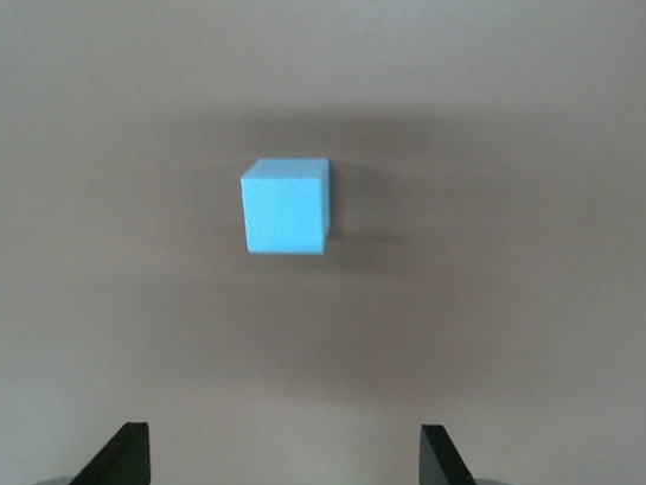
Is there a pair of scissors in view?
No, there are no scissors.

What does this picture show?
A light blue block sits on a plain greyish surface, with the tips of two dark gripper fingers at the bottom edge.

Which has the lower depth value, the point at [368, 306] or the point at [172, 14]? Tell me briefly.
That would be the point at [172, 14].

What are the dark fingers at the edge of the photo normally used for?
They are normally used for grasping and holding objects.

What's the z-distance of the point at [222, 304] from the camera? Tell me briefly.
Around 45.6 cm.

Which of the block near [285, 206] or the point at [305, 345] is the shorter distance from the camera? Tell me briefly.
Should be the block near [285, 206].

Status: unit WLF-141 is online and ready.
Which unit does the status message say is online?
The unit that is online is WLF-141.

